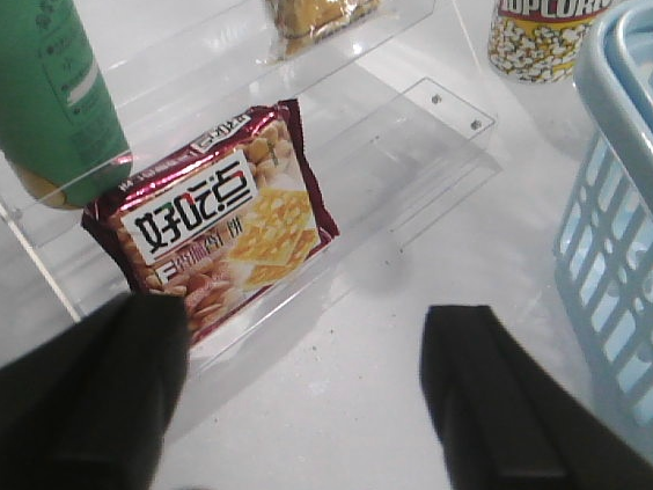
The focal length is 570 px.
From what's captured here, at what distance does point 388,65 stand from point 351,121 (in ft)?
0.293

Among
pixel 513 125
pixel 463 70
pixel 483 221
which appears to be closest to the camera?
pixel 483 221

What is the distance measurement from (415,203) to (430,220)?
0.80 inches

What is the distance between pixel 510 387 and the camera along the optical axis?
89 millimetres

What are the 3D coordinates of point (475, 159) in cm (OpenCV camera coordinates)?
(12.9, -7.4, 49.1)

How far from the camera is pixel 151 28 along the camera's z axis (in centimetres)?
60.4

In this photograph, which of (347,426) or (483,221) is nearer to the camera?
(347,426)

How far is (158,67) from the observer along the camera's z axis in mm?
565

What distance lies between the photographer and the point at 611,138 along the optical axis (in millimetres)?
265

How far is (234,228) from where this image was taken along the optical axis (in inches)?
13.79

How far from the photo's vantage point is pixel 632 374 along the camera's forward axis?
0.332 metres

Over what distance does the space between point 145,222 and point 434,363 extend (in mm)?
238

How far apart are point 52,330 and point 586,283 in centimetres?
36.1

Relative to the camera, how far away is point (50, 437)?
2.91 inches

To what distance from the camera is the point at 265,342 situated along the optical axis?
1.300 ft

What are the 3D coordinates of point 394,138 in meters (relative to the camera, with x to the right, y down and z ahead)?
(0.061, -0.096, 0.507)

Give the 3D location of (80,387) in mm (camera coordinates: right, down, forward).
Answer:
(-36, 21, 84)

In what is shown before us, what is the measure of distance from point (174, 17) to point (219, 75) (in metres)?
0.119

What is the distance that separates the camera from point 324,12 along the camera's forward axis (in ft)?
1.271

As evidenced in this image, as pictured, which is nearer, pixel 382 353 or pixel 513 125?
pixel 382 353

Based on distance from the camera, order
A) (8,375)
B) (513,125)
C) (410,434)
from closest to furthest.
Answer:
(8,375), (410,434), (513,125)

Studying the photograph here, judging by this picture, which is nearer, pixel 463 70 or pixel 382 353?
pixel 382 353

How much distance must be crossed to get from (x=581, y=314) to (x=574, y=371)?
0.122ft
